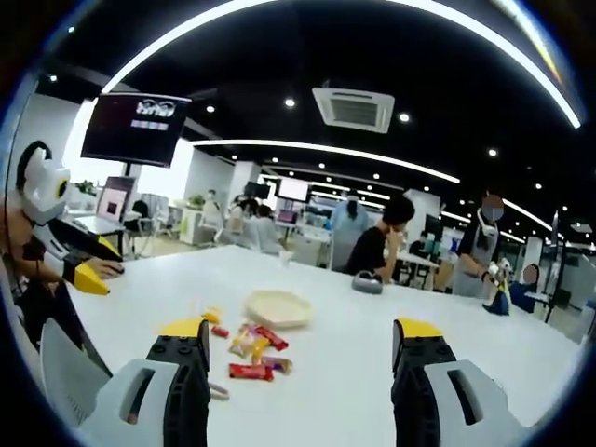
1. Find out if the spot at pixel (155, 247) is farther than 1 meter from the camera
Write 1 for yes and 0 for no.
1
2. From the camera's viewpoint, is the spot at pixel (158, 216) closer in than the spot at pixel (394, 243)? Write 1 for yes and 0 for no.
0
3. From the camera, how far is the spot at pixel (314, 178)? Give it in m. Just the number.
5.63
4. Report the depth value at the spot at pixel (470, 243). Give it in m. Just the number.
1.08
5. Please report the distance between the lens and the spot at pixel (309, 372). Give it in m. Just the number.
0.33
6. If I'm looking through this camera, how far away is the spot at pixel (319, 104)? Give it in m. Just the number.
2.17
